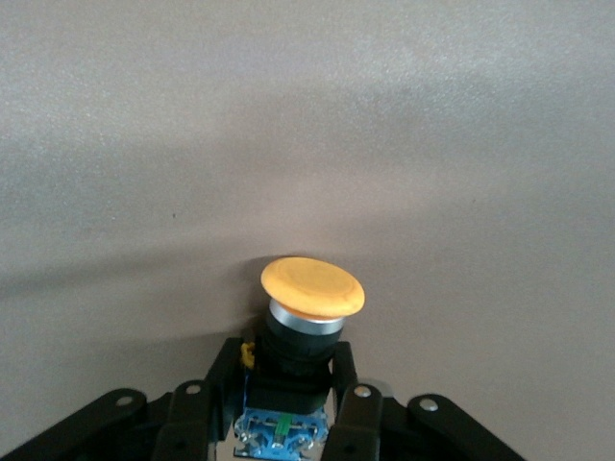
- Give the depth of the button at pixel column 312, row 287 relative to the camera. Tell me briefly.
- Close to 13.4 cm.
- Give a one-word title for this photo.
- Gripping
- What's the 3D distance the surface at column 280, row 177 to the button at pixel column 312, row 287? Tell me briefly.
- Roughly 4.4 cm in a straight line.
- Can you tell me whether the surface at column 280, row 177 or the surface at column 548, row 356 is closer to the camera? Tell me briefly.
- The surface at column 280, row 177 sits closer.
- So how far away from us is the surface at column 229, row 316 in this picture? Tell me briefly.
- About 15.7 cm.
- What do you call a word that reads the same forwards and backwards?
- A palindrome
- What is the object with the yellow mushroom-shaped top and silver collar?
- A push button switch
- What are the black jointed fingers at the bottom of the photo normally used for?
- Grasping and holding things
